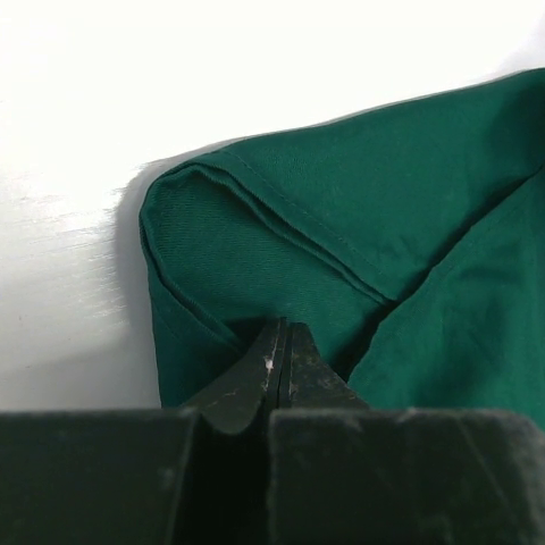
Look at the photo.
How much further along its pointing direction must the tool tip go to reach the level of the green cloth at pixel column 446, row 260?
5.3 cm

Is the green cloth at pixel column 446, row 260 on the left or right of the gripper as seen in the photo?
Right

